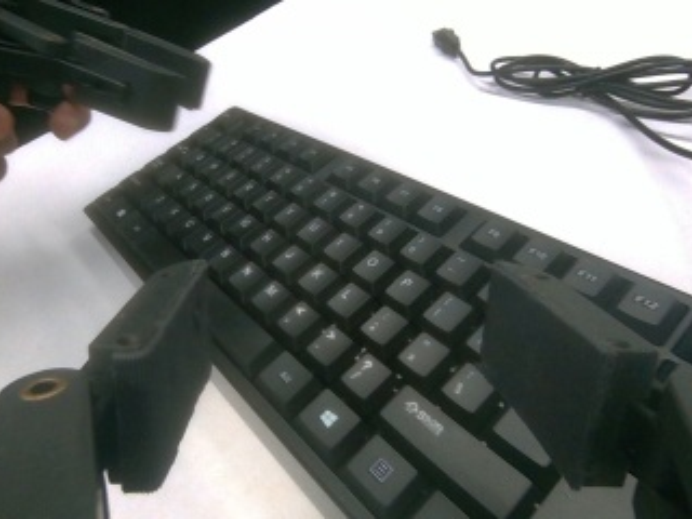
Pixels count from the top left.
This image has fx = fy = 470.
Where along the depth axis is the keyboard at (323, 241), counting from the camera? -> It's roughly 21.6 cm from the lens.
Estimate the camera's range to the surface at (450, 411). -> About 15.4 cm from the camera.
Relative to the camera, is the surface at (619, 29) nearer than the surface at (383, 221)? Yes or no? -> no
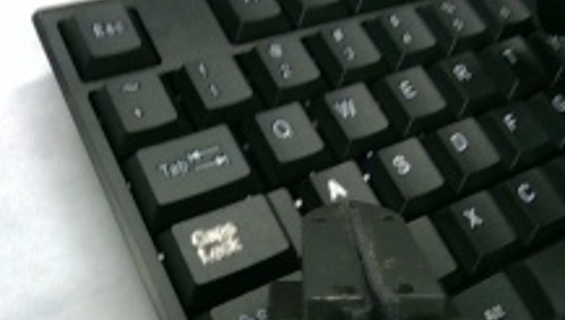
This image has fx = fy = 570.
Where along the depth axis is the keyboard at (532, 160), counting from the camera? -> It's roughly 14.9 cm from the lens.
Estimate the camera's range to the surface at (412, 76). -> About 15.0 cm from the camera.
Relative to the camera, is the surface at (123, 305) nearer than the surface at (9, 63)? Yes or no? -> yes
